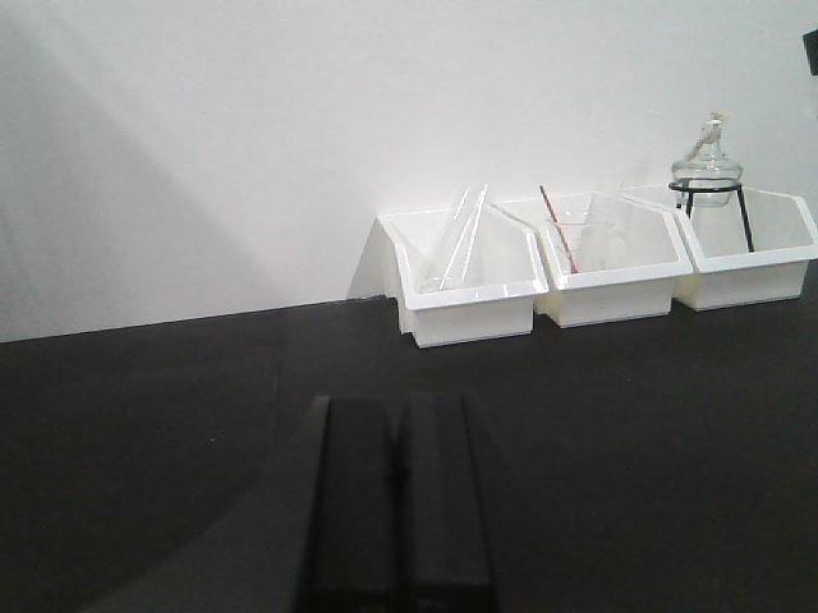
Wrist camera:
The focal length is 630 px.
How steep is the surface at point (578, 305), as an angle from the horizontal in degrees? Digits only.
78
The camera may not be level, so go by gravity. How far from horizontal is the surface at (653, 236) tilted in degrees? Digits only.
80
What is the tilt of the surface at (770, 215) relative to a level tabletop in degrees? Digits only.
79
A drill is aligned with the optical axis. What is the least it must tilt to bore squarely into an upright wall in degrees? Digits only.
19
